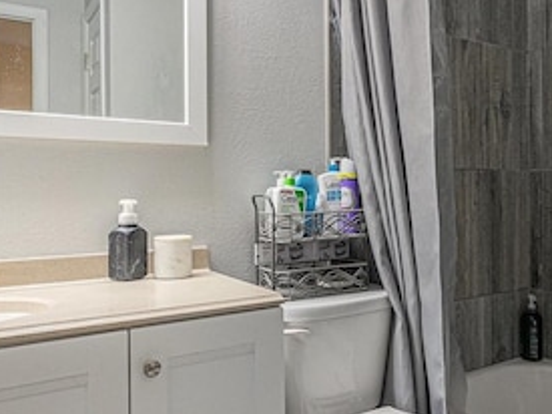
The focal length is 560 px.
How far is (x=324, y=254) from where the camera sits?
5.62ft

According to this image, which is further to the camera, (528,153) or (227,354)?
(528,153)

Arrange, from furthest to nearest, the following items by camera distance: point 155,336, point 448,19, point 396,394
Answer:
point 448,19
point 396,394
point 155,336

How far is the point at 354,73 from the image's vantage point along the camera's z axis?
1633 mm

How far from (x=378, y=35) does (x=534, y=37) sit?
1.05 m

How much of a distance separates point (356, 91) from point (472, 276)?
36.6 inches

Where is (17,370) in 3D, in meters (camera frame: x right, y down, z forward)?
(-0.42, 0.27, 1.03)

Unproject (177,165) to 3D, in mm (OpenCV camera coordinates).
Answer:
(-256, -116, 1630)

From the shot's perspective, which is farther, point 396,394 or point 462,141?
point 462,141

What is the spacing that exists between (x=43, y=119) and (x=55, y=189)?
17cm

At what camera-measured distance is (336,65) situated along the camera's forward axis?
1832mm

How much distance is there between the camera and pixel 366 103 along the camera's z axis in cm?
161

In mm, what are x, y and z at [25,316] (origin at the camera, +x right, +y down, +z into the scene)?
(-457, 205, 1161)

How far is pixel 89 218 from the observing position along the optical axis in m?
1.53

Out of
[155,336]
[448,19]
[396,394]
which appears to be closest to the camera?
[155,336]

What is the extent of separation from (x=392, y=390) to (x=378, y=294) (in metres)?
0.29

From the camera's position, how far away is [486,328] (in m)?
2.12

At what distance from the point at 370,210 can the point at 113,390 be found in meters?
0.85

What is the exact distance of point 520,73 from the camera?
2202 millimetres

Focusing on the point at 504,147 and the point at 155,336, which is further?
the point at 504,147

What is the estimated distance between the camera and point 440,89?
1478 mm

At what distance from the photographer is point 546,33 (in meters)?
2.15

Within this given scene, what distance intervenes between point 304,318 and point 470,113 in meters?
1.14
